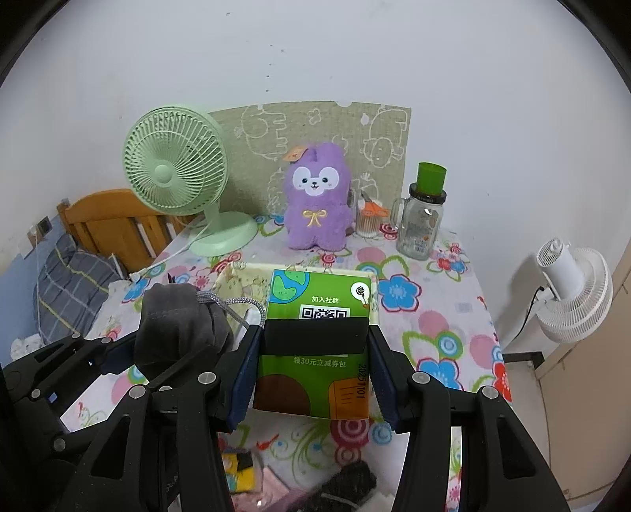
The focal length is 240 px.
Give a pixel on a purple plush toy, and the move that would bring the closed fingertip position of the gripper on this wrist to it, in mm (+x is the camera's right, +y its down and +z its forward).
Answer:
[317, 205], offset (6, -159, 321)

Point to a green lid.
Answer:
(431, 179)

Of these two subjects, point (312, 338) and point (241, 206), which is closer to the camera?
point (312, 338)

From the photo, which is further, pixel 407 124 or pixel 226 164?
pixel 407 124

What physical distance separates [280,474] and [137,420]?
0.233 meters

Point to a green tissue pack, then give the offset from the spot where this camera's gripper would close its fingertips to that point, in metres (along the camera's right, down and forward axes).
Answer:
[322,315], offset (0.003, -0.015, -0.017)

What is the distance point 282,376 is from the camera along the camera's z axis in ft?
0.335

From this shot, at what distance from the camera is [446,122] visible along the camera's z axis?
0.389 meters

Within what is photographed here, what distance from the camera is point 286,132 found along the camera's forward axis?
47.4 cm

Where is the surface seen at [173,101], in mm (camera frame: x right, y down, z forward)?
(-357, -430, 428)

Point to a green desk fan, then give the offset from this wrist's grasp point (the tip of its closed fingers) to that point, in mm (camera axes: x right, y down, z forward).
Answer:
[177, 181], offset (-229, -184, 212)

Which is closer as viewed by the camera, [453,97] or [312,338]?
[312,338]

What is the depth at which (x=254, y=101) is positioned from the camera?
1.416ft

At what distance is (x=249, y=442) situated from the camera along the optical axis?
0.224 meters

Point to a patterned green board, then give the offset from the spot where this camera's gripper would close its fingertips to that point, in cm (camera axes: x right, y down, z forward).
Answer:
(315, 130), offset (0.3, -33.7, 33.4)

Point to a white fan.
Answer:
(571, 291)

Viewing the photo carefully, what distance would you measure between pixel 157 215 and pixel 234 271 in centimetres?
54.3

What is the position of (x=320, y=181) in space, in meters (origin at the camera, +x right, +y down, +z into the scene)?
(0.013, -0.170, 0.449)

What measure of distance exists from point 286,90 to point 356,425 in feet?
1.957

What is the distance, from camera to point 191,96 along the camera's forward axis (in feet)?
1.382

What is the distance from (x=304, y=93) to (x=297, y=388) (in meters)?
0.523

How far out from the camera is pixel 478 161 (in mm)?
422

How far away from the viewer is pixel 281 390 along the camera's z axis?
100 millimetres
